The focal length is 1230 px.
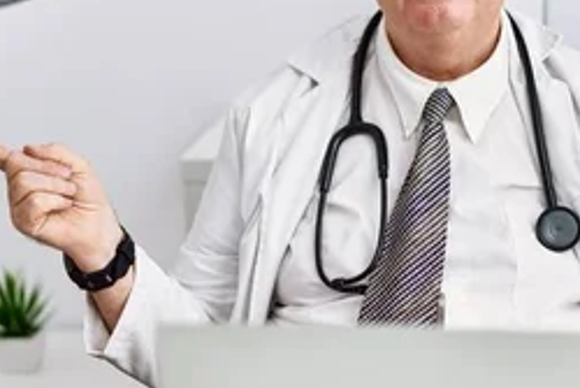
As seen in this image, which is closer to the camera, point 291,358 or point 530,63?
point 291,358

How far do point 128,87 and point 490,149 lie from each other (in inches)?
45.7

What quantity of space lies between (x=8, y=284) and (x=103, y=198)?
1206 mm

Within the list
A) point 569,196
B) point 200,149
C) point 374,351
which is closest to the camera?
point 374,351

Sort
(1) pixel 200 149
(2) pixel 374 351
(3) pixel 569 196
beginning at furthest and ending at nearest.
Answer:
(1) pixel 200 149 > (3) pixel 569 196 > (2) pixel 374 351

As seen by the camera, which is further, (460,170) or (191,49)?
(191,49)

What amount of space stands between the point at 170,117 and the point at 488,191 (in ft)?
3.74

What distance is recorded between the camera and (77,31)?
8.31ft

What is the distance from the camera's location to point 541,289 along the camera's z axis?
4.92 feet

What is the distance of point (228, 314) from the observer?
163 cm

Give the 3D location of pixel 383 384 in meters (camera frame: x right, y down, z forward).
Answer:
(0.06, 0.13, 0.81)

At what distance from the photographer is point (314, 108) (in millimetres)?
1621

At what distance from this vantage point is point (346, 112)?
161cm

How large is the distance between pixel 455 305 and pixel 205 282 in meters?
0.35

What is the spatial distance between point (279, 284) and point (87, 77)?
3.68ft

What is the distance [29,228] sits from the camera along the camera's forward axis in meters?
1.24

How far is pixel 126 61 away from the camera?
99.9 inches

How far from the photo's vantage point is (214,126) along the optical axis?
245 centimetres

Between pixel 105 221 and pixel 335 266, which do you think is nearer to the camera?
pixel 105 221

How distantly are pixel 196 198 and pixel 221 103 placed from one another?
1.59ft

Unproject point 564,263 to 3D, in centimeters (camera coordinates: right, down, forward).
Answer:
(34, 9, 150)

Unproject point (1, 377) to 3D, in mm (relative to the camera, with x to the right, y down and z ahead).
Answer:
(-548, 350, 2410)

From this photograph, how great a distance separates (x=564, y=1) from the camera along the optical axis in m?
2.06
